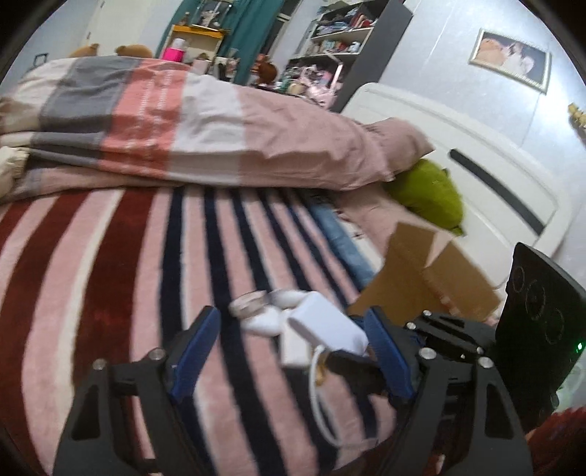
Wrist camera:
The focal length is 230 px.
(1) Which of the point at [152, 367] and the point at [375, 197] is at the greater distance from the camera?
Solution: point at [375, 197]
(2) What's the distance to the point at [154, 283] from the camera position, in inches? A rough figure will do. Leave out the unit.
Solution: 10
(3) Checking: how far is the point at [129, 337] from my camera right now, in inches? A rough figure will do. Leave out the unit.
Solution: 7
(4) is the point at [230, 286] further away than 9.4 in from cam
Solution: yes
(5) If I'm looking through this camera, how far away is the point at [177, 272], in inches? A rough figure will do. Leave out the unit.
Solution: 11
